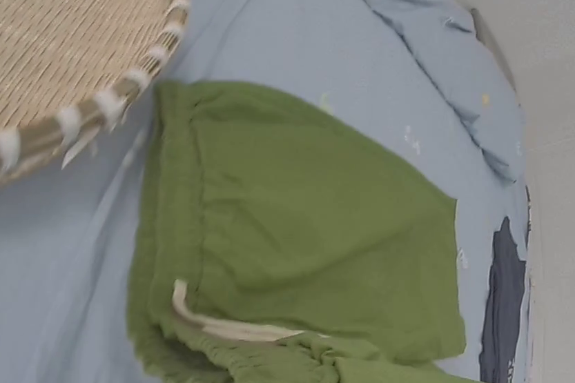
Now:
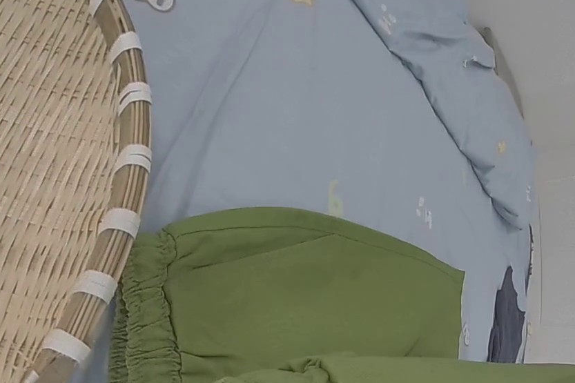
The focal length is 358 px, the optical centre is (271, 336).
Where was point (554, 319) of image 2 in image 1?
[556, 273]
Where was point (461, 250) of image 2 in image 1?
[451, 181]
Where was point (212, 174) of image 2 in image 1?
[224, 68]
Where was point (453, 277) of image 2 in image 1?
[445, 200]
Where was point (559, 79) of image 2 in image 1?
[547, 54]
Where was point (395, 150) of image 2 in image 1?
[379, 84]
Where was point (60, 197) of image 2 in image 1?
[118, 51]
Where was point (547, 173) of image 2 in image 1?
[540, 139]
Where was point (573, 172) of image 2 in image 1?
[565, 136]
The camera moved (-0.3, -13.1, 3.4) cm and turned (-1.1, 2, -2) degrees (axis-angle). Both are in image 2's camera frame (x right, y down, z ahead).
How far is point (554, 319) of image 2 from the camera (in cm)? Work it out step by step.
In image 1: (556, 273)
Lens distortion: too large to triangulate
Depth by eye ≈ 89.4 cm
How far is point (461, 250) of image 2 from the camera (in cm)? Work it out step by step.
In image 1: (451, 181)
Lens distortion: too large to triangulate
Depth by eye ≈ 54.1 cm
